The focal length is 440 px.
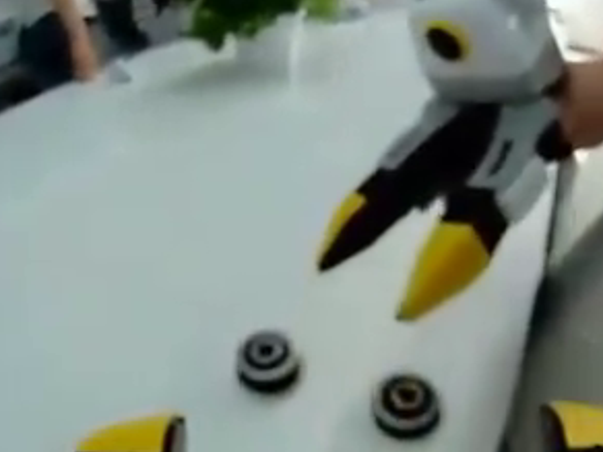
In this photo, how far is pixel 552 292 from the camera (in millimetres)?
328

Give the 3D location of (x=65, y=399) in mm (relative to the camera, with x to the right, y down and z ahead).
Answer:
(-180, 128, 276)

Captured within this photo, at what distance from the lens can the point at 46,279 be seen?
39.0 centimetres

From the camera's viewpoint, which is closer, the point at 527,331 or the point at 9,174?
the point at 527,331

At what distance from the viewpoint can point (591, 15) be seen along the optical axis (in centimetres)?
354.4

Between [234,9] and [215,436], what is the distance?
2.527 feet

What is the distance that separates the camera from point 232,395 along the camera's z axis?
0.280 m

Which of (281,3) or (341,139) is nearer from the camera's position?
(341,139)

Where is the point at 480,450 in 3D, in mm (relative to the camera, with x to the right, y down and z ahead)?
(104, 139, 226)

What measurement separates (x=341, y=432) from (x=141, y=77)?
982 millimetres

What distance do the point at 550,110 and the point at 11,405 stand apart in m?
0.414

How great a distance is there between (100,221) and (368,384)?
352 millimetres

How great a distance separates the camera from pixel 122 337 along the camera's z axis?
326mm

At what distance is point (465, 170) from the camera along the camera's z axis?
0.816 ft

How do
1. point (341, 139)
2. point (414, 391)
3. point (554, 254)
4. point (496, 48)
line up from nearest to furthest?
point (496, 48)
point (414, 391)
point (554, 254)
point (341, 139)

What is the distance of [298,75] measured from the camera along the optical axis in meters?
0.865

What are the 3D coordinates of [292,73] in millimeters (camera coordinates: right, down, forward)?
(-24, -317, 877)

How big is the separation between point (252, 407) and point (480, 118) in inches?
9.00

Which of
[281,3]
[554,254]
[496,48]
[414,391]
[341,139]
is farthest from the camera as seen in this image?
[281,3]

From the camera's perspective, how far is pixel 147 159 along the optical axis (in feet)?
1.930

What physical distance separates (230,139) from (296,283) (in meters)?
0.322

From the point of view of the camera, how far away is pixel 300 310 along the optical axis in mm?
340

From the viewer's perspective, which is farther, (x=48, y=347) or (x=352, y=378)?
(x=48, y=347)
